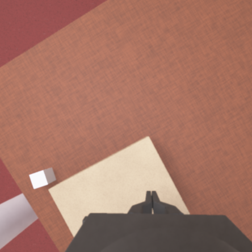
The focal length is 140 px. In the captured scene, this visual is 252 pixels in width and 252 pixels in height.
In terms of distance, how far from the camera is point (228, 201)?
22.7 cm

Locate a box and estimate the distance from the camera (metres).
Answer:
(116,185), 0.191 metres

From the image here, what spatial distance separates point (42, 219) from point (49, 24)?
112.3cm

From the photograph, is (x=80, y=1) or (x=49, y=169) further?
(x=80, y=1)

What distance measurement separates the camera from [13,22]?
3.303ft

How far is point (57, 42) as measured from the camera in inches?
10.93

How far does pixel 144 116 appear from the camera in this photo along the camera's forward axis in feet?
0.83

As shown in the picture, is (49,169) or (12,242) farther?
(12,242)

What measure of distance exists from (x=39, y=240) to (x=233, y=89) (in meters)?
1.25

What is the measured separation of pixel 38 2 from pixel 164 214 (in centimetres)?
134.4

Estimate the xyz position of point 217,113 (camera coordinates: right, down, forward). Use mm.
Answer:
(164, -21, 241)

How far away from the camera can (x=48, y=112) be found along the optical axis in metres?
0.27

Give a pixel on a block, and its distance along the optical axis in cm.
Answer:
(42,177), 23.6 cm

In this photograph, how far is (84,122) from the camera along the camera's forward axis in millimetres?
262

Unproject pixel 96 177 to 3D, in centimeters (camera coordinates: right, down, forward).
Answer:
(-3.9, 7.3, 19.4)

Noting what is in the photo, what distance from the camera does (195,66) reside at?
25.2 cm

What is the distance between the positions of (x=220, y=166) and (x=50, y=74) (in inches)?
13.53

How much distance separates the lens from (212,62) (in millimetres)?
250
